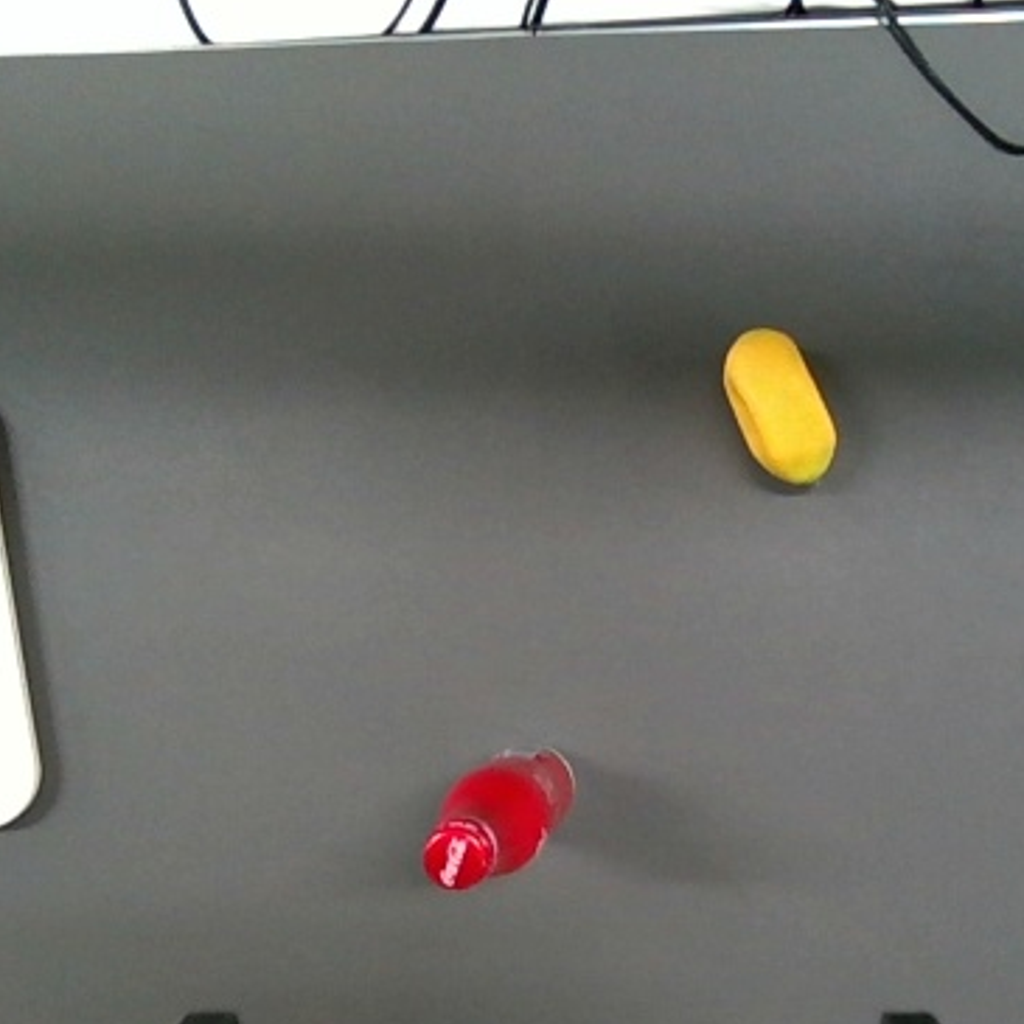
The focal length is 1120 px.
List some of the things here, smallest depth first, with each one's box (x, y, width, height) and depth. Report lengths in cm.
- red bottle: [424, 749, 151, 140]; 50.5 cm
- yellow object: [724, 328, 112, 157]; 57.7 cm

